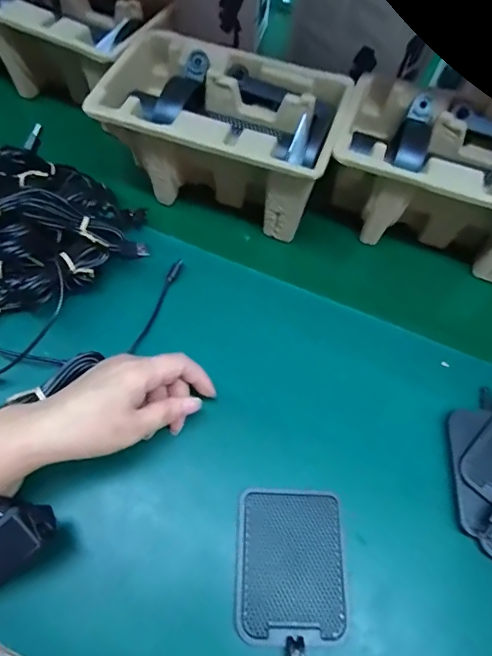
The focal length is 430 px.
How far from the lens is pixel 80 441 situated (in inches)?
11.02

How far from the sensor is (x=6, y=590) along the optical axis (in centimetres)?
30.0

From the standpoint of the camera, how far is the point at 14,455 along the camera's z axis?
10.47 inches

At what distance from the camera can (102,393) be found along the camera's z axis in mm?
289

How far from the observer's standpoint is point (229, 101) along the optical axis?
0.437 m

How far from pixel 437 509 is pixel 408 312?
0.247 metres

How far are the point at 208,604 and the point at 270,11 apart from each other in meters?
0.771

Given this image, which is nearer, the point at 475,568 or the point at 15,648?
the point at 15,648

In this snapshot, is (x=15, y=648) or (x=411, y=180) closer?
(x=15, y=648)

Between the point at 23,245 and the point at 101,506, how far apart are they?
231 millimetres

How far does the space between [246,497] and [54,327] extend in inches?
9.14

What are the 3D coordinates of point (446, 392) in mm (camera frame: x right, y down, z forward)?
(182, 58, 394)

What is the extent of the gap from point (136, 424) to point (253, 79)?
1.194 ft

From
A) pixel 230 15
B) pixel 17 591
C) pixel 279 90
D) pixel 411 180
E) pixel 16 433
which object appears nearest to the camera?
pixel 16 433

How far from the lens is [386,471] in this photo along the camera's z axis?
1.249 ft

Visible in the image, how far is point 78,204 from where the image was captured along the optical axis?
409 mm

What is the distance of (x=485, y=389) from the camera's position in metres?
0.390

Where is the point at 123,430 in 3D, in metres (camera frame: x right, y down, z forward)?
(-0.082, 0.069, 0.293)

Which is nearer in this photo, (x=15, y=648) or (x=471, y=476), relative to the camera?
(x=15, y=648)

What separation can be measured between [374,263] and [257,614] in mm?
376

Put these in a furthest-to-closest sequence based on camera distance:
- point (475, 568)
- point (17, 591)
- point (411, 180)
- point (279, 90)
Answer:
point (279, 90)
point (411, 180)
point (475, 568)
point (17, 591)

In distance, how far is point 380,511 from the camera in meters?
0.367

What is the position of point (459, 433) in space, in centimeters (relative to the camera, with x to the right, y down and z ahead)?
(17.8, 8.8, 36.1)
